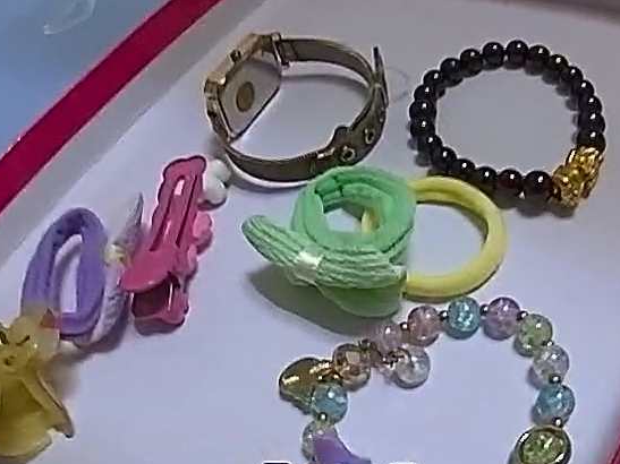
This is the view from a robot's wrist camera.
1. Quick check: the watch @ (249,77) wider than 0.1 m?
no
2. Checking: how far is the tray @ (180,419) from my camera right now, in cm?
17.1 cm
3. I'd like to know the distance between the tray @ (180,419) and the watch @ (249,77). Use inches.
4.7 in
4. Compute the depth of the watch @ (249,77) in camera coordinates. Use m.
0.224 m
